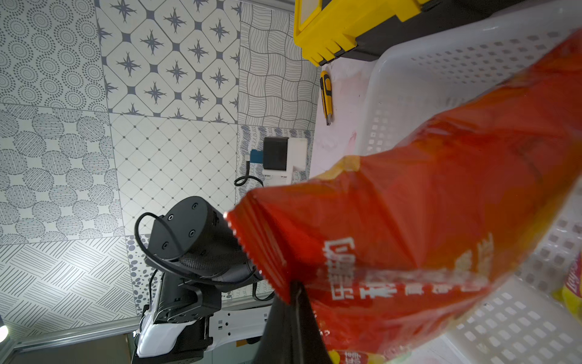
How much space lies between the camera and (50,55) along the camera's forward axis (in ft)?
1.565

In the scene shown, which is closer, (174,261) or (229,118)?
(174,261)

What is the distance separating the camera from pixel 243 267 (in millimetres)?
230

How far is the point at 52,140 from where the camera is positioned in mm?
521

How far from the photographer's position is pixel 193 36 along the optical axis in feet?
1.822

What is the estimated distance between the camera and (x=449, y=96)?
291 mm

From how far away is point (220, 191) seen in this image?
702 millimetres

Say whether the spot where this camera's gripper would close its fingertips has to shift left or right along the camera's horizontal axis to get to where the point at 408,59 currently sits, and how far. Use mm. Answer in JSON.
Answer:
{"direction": "right", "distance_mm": 145}

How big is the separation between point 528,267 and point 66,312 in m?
1.122

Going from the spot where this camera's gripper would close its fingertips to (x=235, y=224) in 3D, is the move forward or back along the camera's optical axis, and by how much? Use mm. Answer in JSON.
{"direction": "back", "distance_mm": 20}

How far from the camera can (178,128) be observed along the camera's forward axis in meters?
0.605

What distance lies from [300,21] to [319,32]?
0.229 feet

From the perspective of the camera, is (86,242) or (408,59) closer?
(408,59)

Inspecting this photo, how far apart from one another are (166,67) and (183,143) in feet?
0.640

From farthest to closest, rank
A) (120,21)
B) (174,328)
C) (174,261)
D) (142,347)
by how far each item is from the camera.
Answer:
(120,21)
(142,347)
(174,328)
(174,261)

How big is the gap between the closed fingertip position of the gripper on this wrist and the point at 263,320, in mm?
462

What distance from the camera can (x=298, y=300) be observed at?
0.252 ft

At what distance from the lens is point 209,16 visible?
0.554m

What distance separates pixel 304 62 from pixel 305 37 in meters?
0.360

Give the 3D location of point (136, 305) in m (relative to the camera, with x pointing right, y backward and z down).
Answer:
(-0.547, -0.733, 0.430)

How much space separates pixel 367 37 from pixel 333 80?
31.9cm

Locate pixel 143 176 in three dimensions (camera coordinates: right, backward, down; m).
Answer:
(-0.436, -0.614, -0.003)

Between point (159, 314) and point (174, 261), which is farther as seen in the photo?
point (159, 314)

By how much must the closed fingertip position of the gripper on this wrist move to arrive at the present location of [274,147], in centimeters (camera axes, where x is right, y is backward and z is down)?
(-1.5, -11.0, -7.9)

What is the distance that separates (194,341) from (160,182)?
43.5 centimetres

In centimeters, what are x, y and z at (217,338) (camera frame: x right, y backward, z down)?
(-13.9, -40.2, 29.6)

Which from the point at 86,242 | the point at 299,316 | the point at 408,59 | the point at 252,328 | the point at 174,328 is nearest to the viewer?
the point at 299,316
